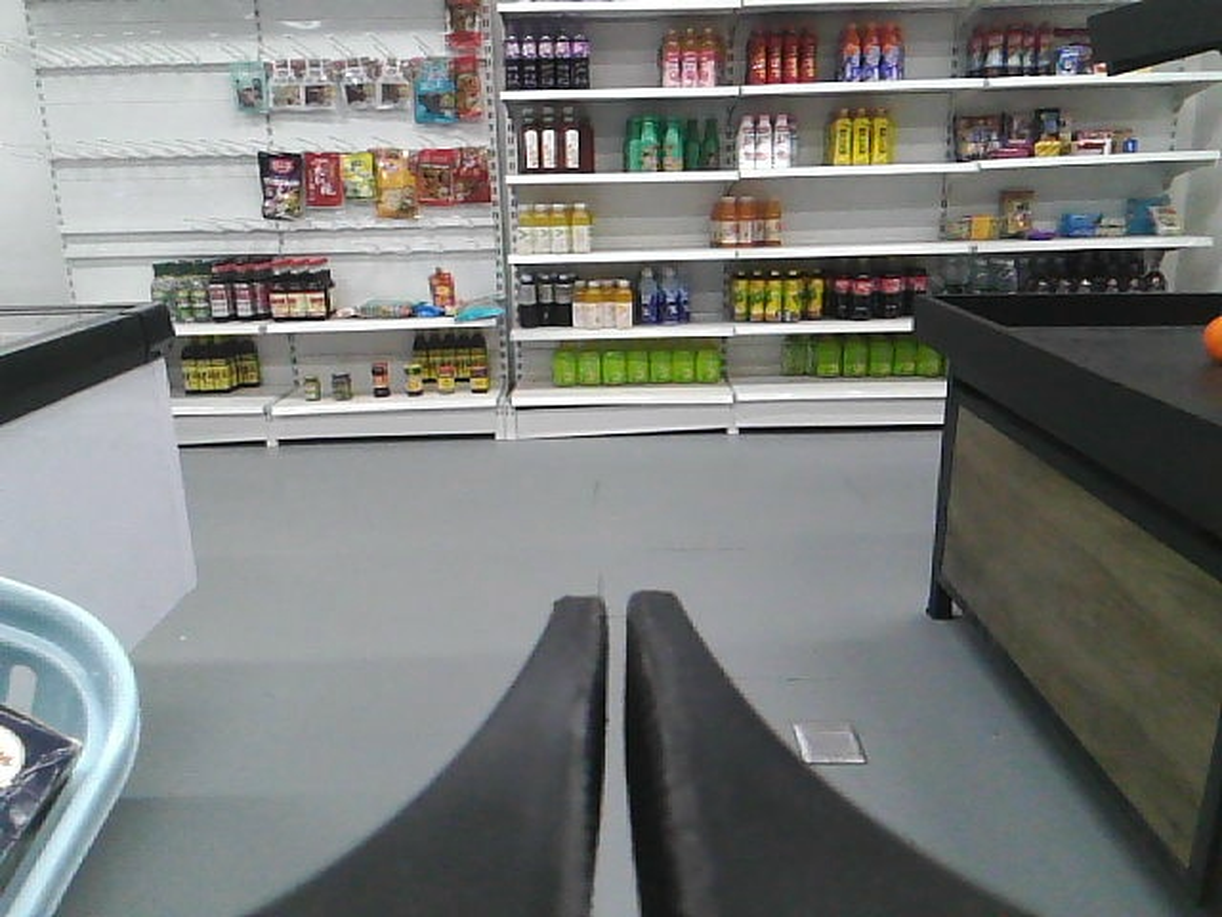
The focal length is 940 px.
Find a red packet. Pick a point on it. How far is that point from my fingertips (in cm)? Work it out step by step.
Where the fingertips would meet: pixel (605, 662), depth ≈ 12.0 cm
Red packet: pixel (325, 176), depth ≈ 381.8 cm
Ahead = object depth - fingertip depth = 381.8 - 12.0 = 369.8 cm
Right of the fingertips ≈ -112.3 cm
Down from the fingertips ≈ -104.0 cm
Total distance = √(ahead² + right² + down²) = √(369.8² + (-112.3)² + (-104.0)²) = 400.2 cm
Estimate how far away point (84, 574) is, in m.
1.359
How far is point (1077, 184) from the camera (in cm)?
380.7
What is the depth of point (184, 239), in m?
3.913
